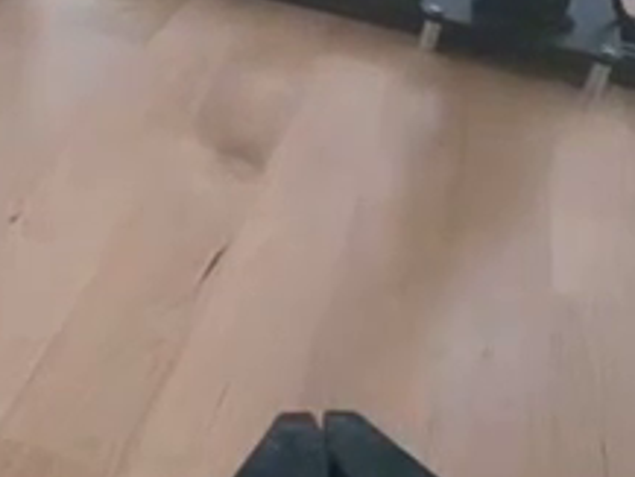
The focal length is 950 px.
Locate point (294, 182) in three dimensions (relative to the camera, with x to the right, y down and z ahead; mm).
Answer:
(-12, -26, 463)

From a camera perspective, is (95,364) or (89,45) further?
(89,45)

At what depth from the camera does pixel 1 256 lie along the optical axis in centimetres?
37.9

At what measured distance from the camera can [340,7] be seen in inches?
24.94

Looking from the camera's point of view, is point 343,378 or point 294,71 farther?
point 294,71

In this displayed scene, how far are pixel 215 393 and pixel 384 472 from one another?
0.850ft

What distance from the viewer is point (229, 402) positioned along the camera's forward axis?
33.9 cm

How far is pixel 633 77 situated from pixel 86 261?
0.391m

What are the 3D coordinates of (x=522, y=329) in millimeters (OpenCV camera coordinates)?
(85, 38, 406)

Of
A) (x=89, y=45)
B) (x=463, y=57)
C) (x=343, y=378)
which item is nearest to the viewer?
(x=343, y=378)

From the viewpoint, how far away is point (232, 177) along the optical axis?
458 mm

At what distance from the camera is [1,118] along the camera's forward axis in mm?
463

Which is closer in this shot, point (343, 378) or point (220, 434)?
point (220, 434)

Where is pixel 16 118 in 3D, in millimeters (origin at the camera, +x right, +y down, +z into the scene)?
(-149, -59, 466)

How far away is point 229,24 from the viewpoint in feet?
1.948

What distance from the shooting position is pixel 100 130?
0.470 meters

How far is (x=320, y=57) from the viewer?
1.909ft

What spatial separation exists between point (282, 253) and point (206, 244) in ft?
0.110

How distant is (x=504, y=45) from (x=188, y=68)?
205 millimetres

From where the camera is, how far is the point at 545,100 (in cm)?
58.8

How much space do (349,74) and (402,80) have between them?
0.107 feet

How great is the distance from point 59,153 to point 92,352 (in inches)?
5.34

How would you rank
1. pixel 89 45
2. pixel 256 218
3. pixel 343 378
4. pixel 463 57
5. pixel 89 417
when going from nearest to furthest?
pixel 89 417 → pixel 343 378 → pixel 256 218 → pixel 89 45 → pixel 463 57
